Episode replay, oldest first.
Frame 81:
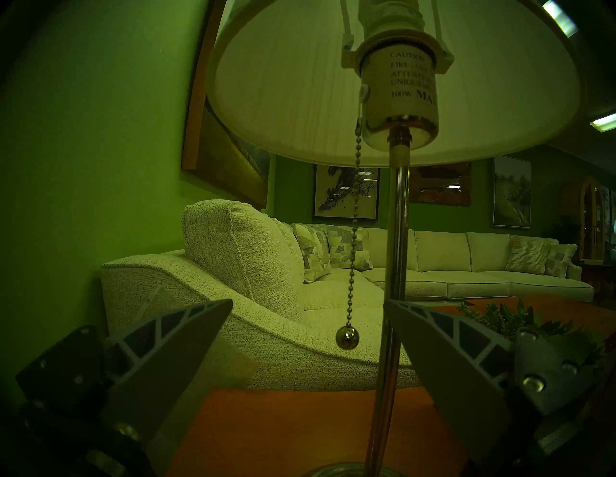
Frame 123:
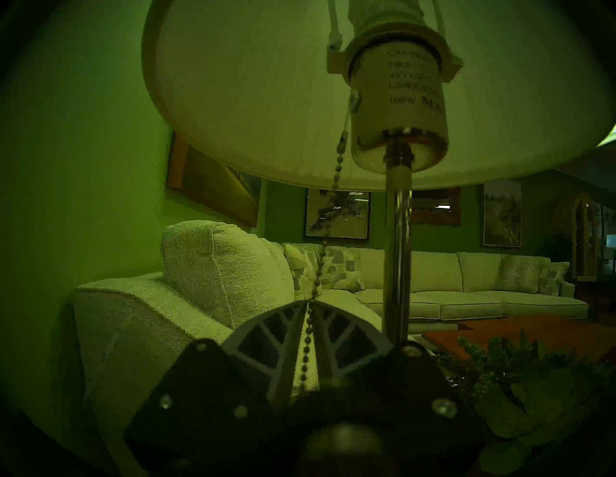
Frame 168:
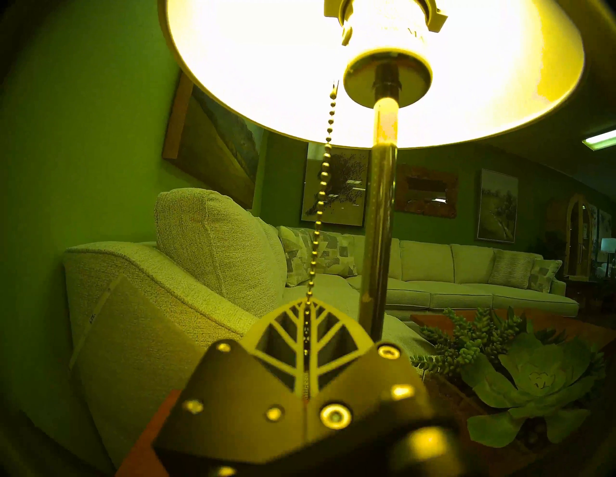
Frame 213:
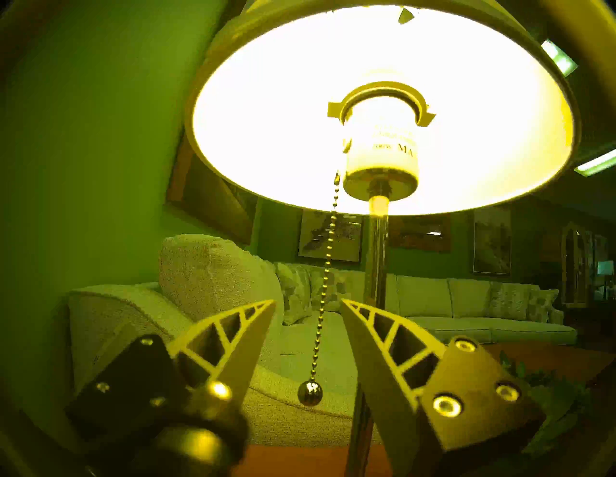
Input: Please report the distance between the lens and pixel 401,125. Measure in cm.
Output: 12.5 centimeters
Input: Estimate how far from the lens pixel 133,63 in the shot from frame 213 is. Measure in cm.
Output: 43.7 centimeters
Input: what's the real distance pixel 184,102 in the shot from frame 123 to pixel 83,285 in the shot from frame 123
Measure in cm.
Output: 44.7 centimeters
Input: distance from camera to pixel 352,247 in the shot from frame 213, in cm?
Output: 282.7 centimeters
